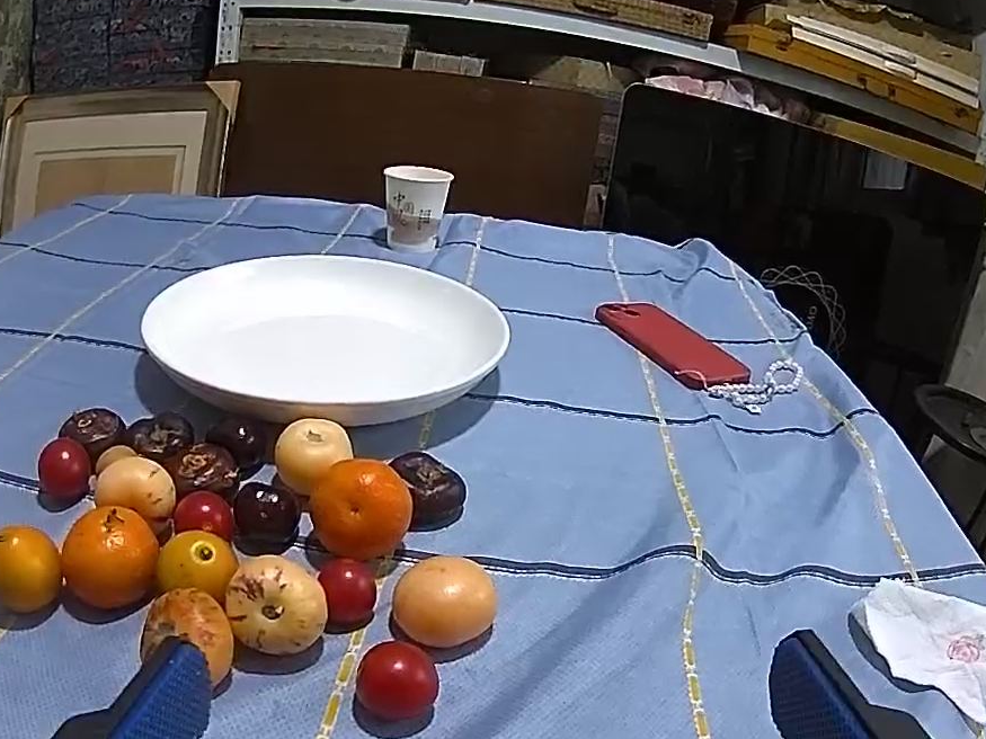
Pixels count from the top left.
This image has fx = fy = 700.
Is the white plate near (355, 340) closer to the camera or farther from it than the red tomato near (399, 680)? Farther.
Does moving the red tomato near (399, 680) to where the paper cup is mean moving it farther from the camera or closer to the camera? Farther.
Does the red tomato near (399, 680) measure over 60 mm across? Nope.
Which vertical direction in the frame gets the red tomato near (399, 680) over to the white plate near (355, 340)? Up.
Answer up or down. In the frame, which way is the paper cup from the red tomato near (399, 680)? Up.
